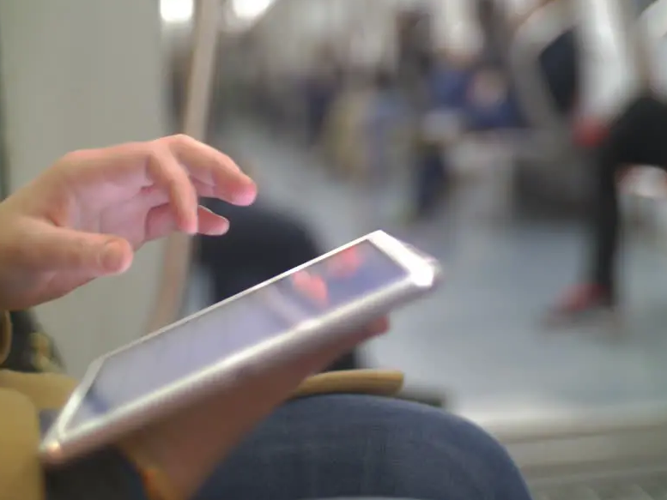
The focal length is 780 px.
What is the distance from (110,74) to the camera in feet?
3.30

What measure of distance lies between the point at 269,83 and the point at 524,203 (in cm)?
164

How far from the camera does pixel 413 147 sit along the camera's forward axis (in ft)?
10.2

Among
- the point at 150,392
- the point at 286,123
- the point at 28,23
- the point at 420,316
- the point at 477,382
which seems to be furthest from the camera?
the point at 286,123

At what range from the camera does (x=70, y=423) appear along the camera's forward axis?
0.31 metres

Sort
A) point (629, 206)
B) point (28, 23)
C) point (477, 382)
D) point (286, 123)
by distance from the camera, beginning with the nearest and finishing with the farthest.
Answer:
point (28, 23) → point (477, 382) → point (629, 206) → point (286, 123)

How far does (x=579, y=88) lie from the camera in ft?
8.53

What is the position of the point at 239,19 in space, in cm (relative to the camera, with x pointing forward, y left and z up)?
(140, 17, 42)

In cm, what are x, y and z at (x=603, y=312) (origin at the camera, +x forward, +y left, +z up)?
(194, -68, -16)

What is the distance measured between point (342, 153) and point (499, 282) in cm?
122

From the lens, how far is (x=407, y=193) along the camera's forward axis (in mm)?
3283

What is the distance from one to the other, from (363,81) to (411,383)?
2.23 metres

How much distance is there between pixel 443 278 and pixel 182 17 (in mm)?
795

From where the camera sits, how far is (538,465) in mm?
1041

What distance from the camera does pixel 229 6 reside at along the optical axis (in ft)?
3.32

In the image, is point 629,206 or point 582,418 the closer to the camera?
point 582,418

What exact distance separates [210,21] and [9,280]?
60 centimetres

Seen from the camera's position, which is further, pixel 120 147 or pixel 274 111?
pixel 274 111

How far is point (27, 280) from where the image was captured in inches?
16.8

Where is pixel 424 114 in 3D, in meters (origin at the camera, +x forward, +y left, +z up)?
(3.12, -0.37, 0.55)

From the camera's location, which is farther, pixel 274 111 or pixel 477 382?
pixel 274 111

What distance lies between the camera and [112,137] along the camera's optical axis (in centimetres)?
102

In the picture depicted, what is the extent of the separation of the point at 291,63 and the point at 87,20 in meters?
3.30
